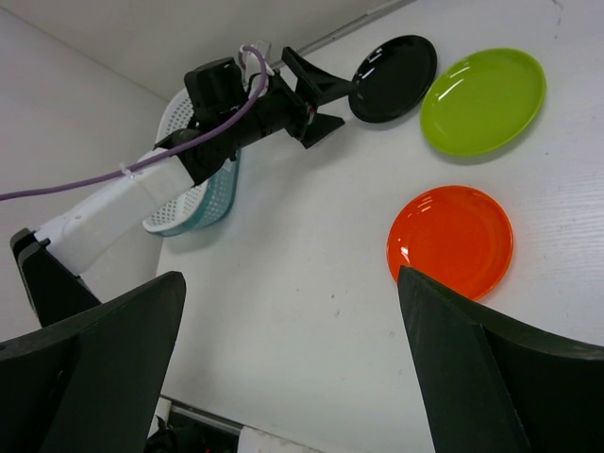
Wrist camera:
Estimate how far the orange plate @ (451, 233) sits to the left or right of the gripper tips. Use cm.
Right: 18.4 cm
By how much should the gripper move forward to bring its tips level with the orange plate @ (451, 233)? Use cm.
20.1 cm
